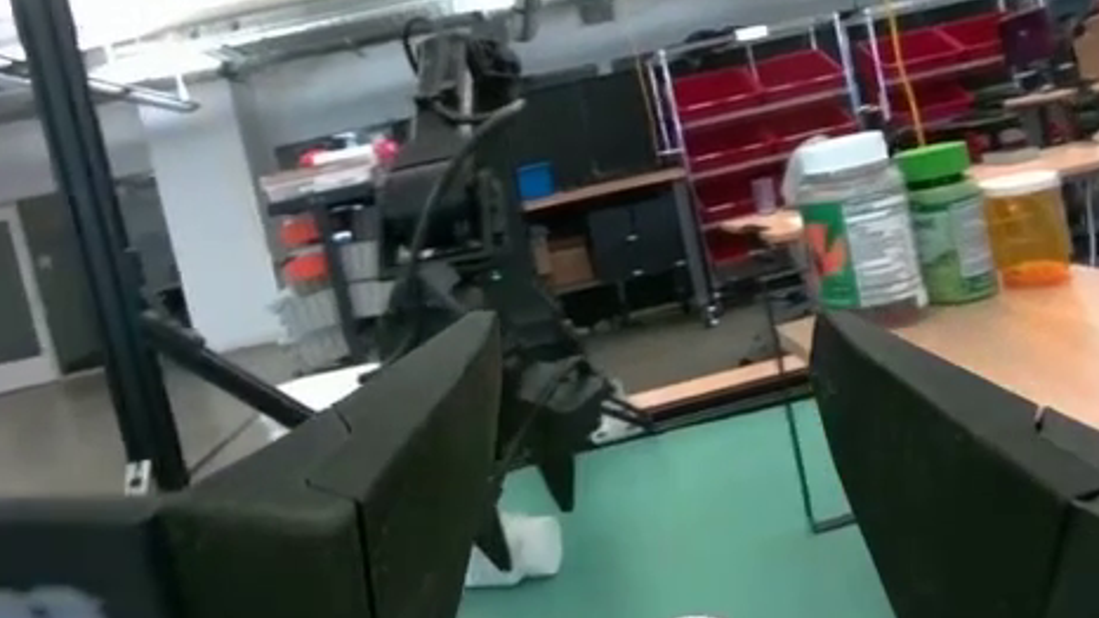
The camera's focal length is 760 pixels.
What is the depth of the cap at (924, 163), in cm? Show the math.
Actual span: about 4.0 cm
Edge pixels: (900, 168), (968, 157)
Apparent span = sqrt((968 - 900)^2 + (168 - 157)^2) = 69 px
Distance = focal length * actual span / apparent span = 760 * 4.0 / 69 = 44.1 cm
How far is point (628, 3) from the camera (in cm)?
506.6
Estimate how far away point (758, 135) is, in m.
4.365
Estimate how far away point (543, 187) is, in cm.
435.5
